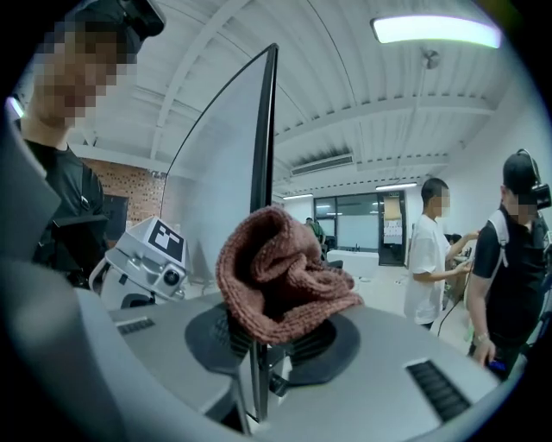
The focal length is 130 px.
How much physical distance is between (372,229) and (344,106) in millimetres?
3984

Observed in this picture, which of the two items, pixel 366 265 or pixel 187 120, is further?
pixel 366 265

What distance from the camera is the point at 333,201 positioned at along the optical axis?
472.9 cm

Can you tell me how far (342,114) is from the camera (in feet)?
4.339

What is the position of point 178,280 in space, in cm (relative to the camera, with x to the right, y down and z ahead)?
(-11.0, 7.2, 12.2)

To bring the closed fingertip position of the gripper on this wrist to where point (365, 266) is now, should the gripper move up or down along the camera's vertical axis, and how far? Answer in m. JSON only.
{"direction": "down", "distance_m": 1.157}

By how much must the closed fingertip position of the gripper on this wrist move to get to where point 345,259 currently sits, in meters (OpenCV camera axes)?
(1.937, 1.039, 3.079)

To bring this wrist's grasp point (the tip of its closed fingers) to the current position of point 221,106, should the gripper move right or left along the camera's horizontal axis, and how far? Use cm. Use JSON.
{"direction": "left", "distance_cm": 12.4}

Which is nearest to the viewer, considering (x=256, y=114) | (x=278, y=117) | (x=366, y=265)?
(x=256, y=114)

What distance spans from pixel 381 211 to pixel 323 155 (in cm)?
300.8

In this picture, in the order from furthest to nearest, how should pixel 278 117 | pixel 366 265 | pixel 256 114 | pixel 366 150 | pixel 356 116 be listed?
pixel 366 265
pixel 366 150
pixel 278 117
pixel 356 116
pixel 256 114

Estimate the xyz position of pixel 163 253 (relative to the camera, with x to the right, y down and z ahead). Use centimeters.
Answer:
(-12.8, 4.0, 12.1)

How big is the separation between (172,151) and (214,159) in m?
3.155

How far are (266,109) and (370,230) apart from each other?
5.027 meters

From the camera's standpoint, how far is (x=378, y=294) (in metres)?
1.891

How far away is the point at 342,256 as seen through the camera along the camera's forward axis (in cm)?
324.7

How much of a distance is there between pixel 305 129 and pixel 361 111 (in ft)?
2.668

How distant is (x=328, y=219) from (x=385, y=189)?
7.705 ft

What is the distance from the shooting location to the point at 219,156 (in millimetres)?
209

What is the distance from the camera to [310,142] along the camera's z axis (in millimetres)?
2135

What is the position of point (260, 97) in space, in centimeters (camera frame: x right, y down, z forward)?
(-1.9, -17.7, 14.9)

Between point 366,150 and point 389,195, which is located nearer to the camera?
point 366,150

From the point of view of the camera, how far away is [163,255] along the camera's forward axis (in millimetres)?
119

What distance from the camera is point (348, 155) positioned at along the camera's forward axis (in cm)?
208.2

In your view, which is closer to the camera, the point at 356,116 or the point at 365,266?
the point at 356,116

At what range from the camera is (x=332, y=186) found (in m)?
4.561

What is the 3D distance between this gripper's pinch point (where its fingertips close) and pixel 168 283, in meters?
0.113
